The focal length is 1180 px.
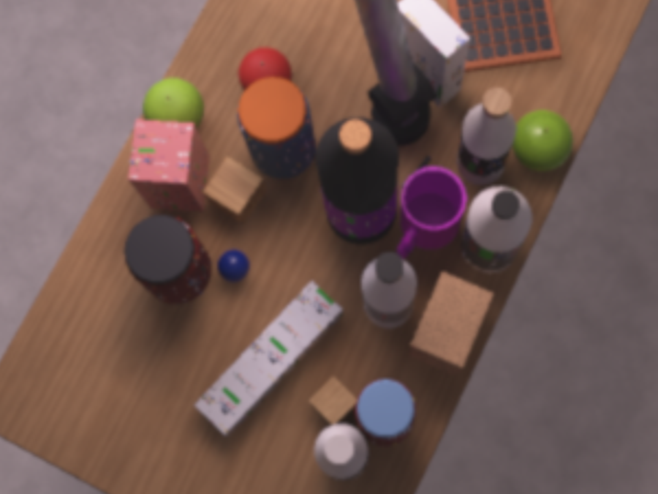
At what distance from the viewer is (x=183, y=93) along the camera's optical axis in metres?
1.443

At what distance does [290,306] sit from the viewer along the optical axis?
55.64 inches

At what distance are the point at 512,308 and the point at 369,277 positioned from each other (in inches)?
43.06

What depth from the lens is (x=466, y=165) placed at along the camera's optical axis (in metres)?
1.421

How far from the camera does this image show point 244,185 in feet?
4.688

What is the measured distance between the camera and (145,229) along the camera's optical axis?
1342 millimetres

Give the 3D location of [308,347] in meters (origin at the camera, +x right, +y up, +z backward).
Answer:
(-0.024, -0.119, -1.415)

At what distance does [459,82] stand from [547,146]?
0.139 metres

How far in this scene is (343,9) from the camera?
1.528 metres

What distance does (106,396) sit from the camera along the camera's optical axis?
1437 millimetres

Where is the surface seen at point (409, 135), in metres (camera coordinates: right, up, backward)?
(0.099, 0.138, -1.452)

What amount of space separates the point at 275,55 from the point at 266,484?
0.516 m

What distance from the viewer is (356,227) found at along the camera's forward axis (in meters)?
1.369

